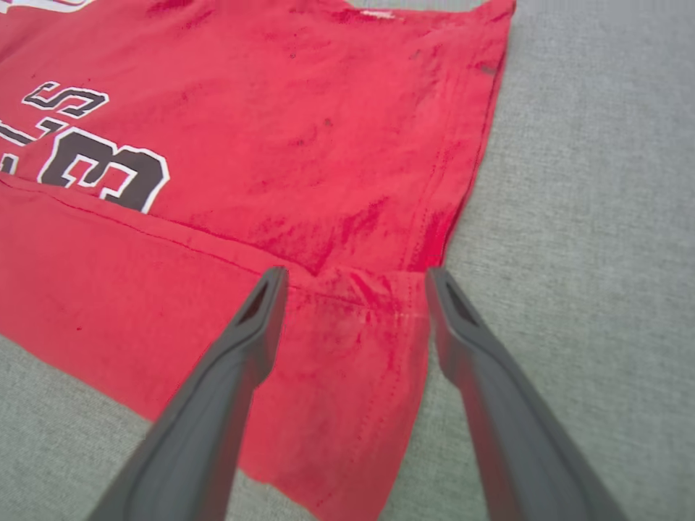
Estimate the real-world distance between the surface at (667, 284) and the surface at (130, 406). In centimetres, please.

21.6

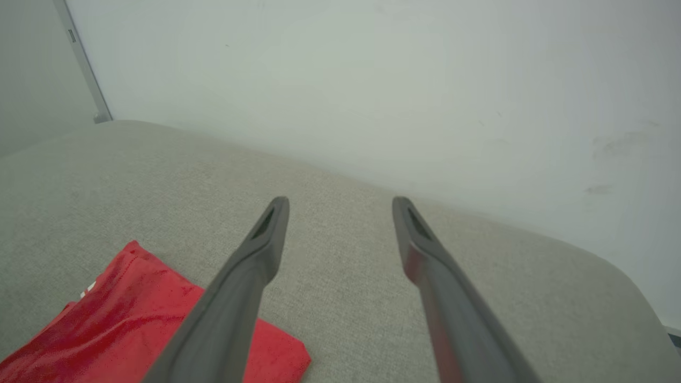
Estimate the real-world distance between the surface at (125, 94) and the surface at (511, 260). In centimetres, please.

117.9

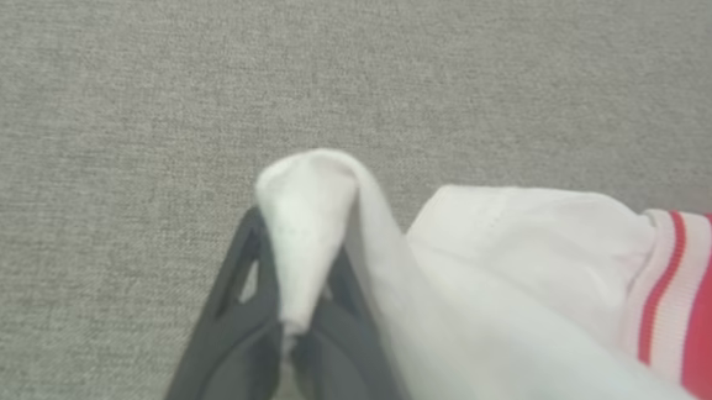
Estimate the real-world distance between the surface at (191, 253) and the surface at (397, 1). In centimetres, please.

15.2

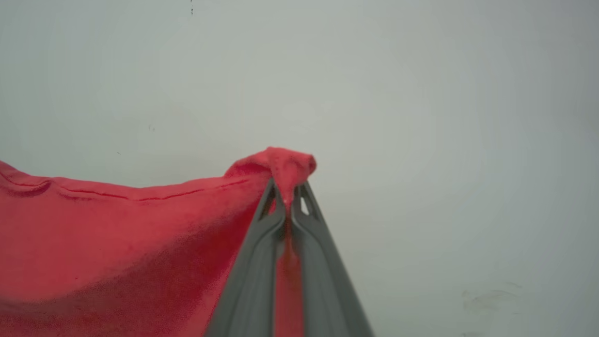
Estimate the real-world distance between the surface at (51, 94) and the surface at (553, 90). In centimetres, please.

103.8

